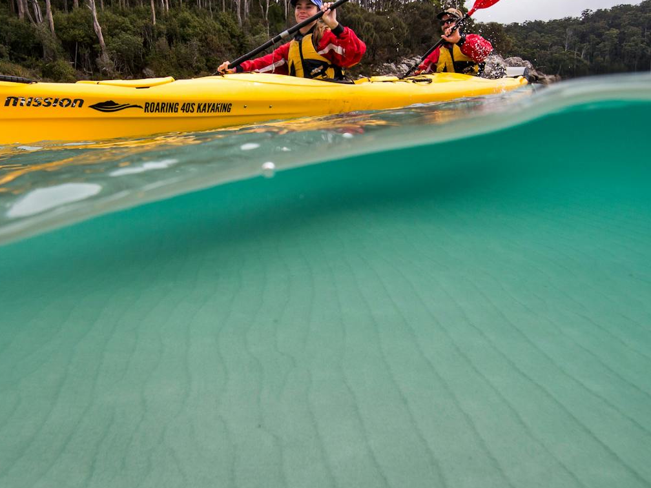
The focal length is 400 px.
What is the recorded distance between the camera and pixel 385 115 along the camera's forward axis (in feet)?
16.6

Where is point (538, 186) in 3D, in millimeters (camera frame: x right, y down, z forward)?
(2467, -726, 5098)

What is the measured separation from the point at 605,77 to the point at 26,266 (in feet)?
17.8

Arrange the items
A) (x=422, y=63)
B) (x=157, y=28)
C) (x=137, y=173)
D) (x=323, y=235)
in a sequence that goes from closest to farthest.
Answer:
1. (x=137, y=173)
2. (x=323, y=235)
3. (x=422, y=63)
4. (x=157, y=28)

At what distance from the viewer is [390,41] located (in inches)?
1192

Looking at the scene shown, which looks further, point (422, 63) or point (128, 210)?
point (422, 63)

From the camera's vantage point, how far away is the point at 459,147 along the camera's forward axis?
4194 mm

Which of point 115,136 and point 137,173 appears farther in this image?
point 115,136

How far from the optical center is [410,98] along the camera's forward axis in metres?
6.10

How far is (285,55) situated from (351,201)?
3926 mm

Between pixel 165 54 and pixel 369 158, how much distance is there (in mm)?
22012

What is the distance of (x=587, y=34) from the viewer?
30710mm

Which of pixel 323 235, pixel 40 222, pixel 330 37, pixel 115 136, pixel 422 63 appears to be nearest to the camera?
pixel 40 222

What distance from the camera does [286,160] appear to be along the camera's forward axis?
3.19 meters

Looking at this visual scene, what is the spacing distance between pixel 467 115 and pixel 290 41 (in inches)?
142

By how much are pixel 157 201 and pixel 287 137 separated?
56.7 inches

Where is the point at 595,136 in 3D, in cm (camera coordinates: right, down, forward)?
(277, -117, 452)

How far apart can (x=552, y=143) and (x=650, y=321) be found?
2.84 metres

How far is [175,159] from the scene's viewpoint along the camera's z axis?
2.90 metres

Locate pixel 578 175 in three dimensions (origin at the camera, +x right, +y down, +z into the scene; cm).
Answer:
(303, -89, 532)

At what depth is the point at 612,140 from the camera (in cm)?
464

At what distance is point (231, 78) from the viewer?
4639 millimetres

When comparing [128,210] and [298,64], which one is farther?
[298,64]
